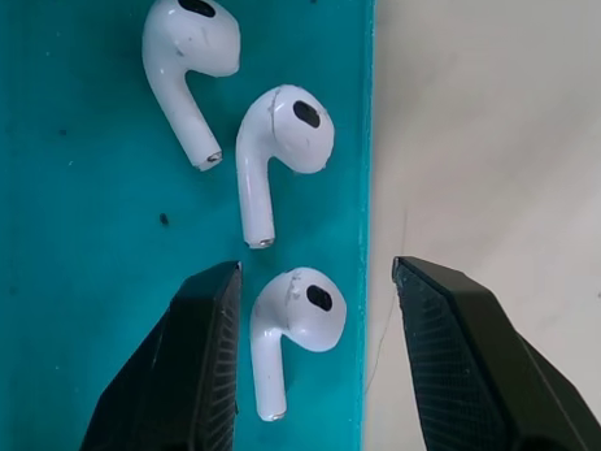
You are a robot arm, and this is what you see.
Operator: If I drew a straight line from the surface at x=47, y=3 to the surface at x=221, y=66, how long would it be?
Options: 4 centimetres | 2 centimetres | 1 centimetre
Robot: 4 centimetres
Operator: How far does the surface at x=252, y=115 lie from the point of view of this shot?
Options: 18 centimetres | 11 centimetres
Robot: 11 centimetres
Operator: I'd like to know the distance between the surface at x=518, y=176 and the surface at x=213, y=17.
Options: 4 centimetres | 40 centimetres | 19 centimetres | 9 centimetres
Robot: 9 centimetres
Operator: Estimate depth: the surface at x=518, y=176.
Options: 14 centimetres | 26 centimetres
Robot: 14 centimetres
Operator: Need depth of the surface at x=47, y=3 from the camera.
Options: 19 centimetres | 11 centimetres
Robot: 11 centimetres
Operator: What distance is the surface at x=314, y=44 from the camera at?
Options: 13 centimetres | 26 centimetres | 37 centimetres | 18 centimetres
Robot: 13 centimetres
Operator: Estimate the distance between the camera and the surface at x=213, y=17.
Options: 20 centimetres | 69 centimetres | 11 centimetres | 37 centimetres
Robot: 11 centimetres
